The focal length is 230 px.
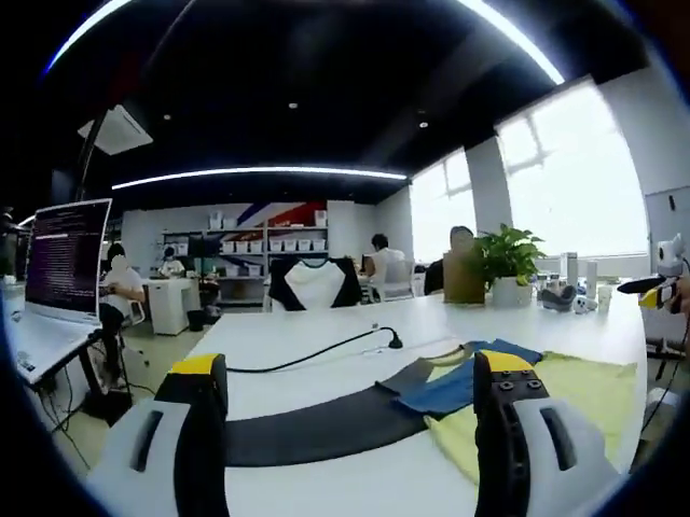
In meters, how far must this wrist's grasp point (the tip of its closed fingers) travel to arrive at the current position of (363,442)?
0.198

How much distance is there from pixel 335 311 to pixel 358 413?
0.746 m

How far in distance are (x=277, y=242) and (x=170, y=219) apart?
9.804 feet

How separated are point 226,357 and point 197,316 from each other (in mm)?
3163

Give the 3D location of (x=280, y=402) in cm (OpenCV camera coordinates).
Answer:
(-11.6, 23.8, 29.9)

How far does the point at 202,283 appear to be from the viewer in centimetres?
338.6

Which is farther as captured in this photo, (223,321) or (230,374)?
(223,321)

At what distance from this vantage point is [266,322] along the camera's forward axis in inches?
31.95

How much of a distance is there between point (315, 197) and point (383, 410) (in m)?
5.795

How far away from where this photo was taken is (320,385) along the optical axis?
1.194 ft

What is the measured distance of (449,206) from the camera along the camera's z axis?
11.382ft

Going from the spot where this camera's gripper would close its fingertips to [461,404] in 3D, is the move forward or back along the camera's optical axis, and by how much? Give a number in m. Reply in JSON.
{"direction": "forward", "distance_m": 0.128}

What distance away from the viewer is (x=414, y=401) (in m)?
0.284

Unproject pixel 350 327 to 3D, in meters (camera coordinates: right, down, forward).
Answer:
(-0.006, 0.248, 0.747)

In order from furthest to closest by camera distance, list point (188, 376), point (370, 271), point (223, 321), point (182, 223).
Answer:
point (182, 223), point (370, 271), point (223, 321), point (188, 376)

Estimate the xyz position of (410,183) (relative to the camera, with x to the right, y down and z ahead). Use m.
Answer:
(1.220, -1.520, 4.531)

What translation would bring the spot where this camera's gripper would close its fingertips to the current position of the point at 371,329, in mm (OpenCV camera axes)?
(65, 192, 593)

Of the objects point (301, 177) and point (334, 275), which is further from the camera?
point (301, 177)

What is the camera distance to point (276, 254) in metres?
4.940

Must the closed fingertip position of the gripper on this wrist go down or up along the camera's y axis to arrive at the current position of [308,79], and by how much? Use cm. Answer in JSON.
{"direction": "up", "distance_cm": 185.3}

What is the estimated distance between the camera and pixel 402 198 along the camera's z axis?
4852mm

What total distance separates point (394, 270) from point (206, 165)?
3.579m

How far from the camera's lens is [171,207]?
4321 millimetres

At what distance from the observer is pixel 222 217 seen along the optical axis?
15.138ft

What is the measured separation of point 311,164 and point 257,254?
2.412m

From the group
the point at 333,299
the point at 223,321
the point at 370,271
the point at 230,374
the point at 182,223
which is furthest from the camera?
the point at 182,223

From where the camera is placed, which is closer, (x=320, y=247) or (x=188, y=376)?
(x=188, y=376)
